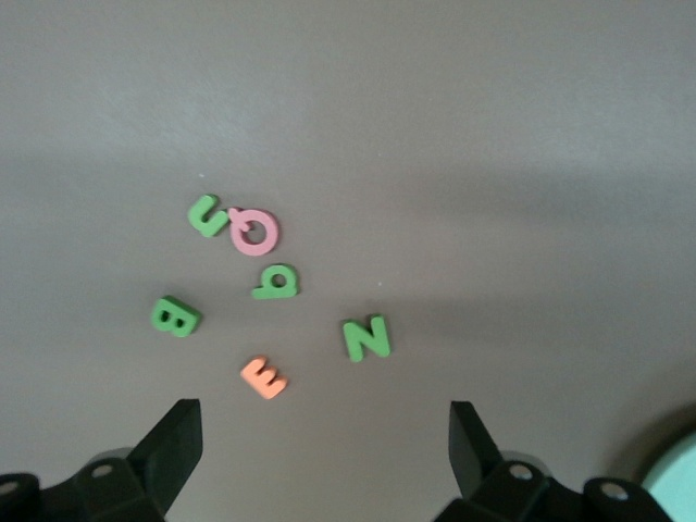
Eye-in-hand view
Query: Give me the depth of the spot at 338,397.
(A) 1520 millimeters
(B) 330 millimeters
(C) 154 millimeters
(D) 708 millimeters
Result: B
Query: From the camera, how far is the spot at 7,380?
(A) 70 millimeters
(B) 202 millimeters
(C) 342 millimeters
(D) 119 millimeters
Result: C
Query: Say the depth of the spot at 259,127.
(A) 556 millimeters
(B) 282 millimeters
(C) 2163 millimeters
(D) 1096 millimeters
Result: B
